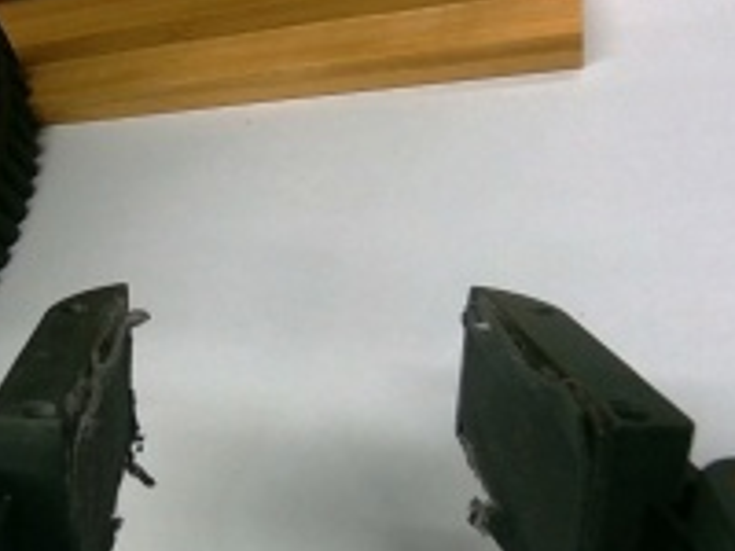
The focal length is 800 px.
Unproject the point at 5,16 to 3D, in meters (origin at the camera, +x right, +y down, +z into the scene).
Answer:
(-0.136, -0.098, 0.285)

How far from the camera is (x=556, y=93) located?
0.191 metres

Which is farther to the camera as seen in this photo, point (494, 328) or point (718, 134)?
point (718, 134)

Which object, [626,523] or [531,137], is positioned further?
[531,137]

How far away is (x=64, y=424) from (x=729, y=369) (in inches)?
4.25

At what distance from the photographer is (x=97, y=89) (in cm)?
22.0

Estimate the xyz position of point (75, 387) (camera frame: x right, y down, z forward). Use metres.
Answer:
(-0.028, 0.011, 0.073)

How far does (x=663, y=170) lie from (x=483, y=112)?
42 millimetres

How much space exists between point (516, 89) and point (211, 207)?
0.249 feet

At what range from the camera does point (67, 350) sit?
0.080 m

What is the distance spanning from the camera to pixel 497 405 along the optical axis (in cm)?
9.4

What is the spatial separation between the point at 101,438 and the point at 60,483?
1.2cm

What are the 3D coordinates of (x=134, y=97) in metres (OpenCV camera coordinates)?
(-0.066, -0.050, 0.218)

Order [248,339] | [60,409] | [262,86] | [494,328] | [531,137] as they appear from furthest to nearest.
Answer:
[262,86], [531,137], [248,339], [494,328], [60,409]

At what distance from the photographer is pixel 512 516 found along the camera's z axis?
9.1 centimetres

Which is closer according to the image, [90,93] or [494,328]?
[494,328]

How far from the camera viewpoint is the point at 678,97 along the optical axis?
0.182m

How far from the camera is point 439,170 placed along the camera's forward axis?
0.594 ft

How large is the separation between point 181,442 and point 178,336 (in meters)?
0.026

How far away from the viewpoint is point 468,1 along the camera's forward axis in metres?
0.206

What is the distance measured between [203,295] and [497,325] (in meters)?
0.089

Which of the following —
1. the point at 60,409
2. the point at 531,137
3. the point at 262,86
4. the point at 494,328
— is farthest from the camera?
the point at 262,86

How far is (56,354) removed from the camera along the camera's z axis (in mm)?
79
